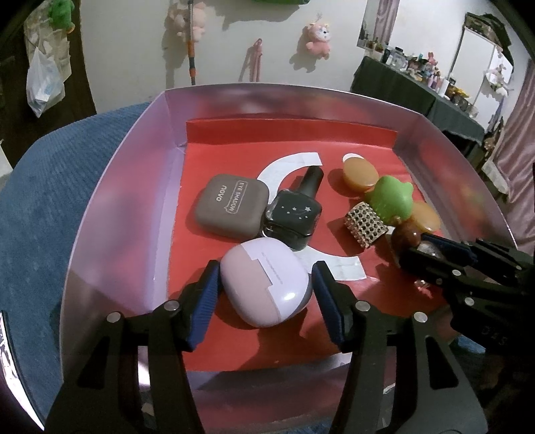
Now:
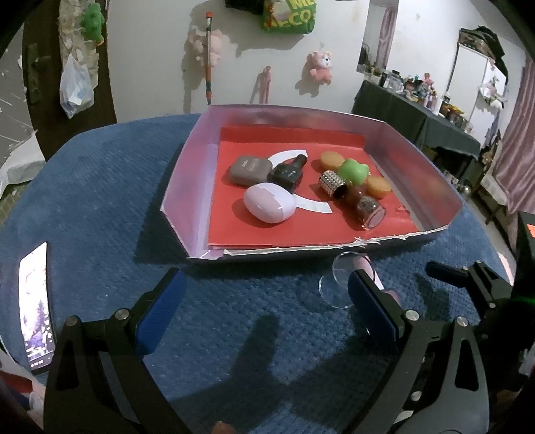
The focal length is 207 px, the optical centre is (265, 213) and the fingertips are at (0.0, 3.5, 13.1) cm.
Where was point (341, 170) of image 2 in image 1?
[377, 196]
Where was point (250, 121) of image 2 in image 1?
[233, 109]
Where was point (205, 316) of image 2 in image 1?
out of view
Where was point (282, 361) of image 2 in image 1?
out of view
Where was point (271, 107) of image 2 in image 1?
[267, 87]
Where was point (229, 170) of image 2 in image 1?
[198, 204]
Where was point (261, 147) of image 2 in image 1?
[252, 150]
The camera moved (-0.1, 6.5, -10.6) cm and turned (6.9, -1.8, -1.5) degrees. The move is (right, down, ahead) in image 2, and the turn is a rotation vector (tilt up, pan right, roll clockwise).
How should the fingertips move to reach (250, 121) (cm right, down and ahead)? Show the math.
Match in image 1: (233, 109)
Lens distortion: too large to triangulate
Depth by eye ≈ 29.7 cm
Right of the camera ≈ -2.3 cm
Down from the camera ≈ -14.3 cm
From the fingertips = (right, down, depth) - fingertips = (-2.3, -14.3, 29.7) - (0.0, 3.5, 13.1) = (-2.3, -17.8, 16.6) cm
Is that point where the fingertips would close? no
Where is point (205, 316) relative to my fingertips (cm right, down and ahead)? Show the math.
Match in image 1: out of view, so can't triangulate
Depth by eye ≈ 14.1 cm
Right of the camera ≈ -4.7 cm
Down from the camera ≈ 8.0 cm
From the fingertips = (right, down, depth) - fingertips = (-4.7, 8.0, 14.1) - (0.0, 3.5, 13.1) = (-4.7, 4.5, 1.0) cm
Is that point where the fingertips would close? no
